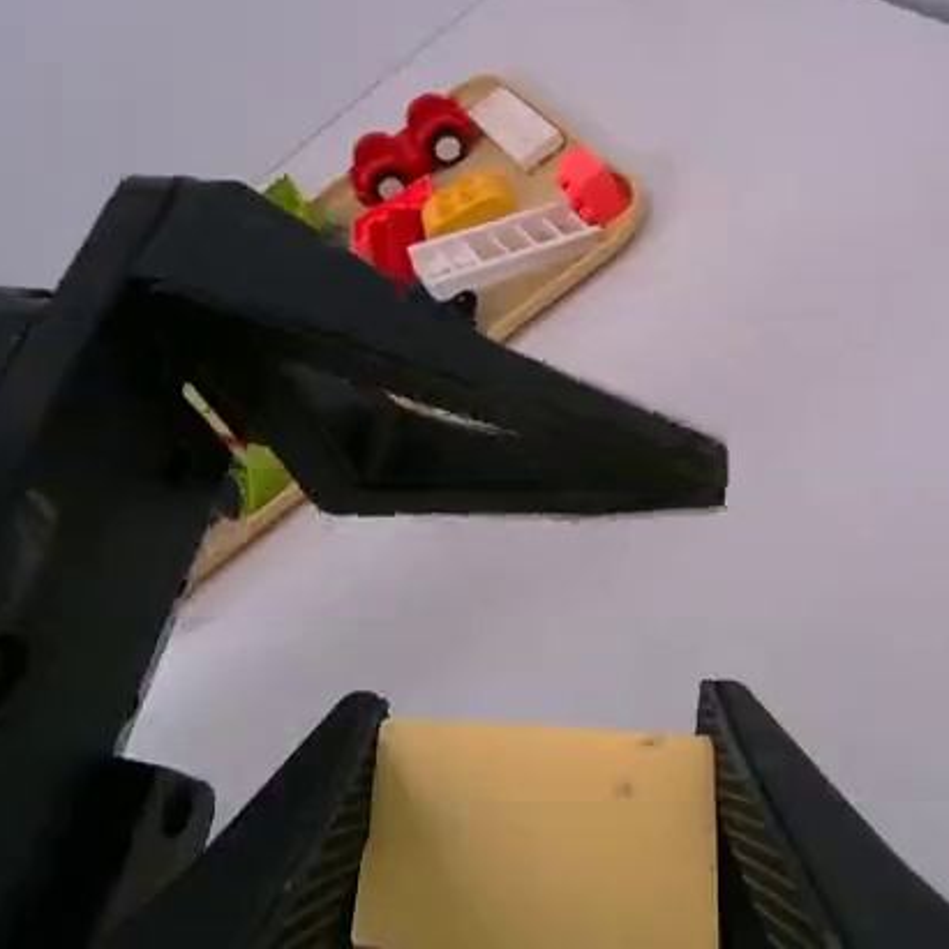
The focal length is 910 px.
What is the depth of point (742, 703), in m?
0.086
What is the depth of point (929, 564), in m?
0.313
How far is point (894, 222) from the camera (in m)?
0.410
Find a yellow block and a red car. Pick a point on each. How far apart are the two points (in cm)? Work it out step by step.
Yellow block: at (513, 834), depth ≈ 8.2 cm
Red car: at (437, 135), depth ≈ 61.8 cm
Difference across the image ≈ 23.5 cm
Depth difference = 61.8 - 8.2 = 53.6 cm
Total distance = √(difference across the image² + depth difference²) = √(23.5² + 53.6²) = 58.5 cm
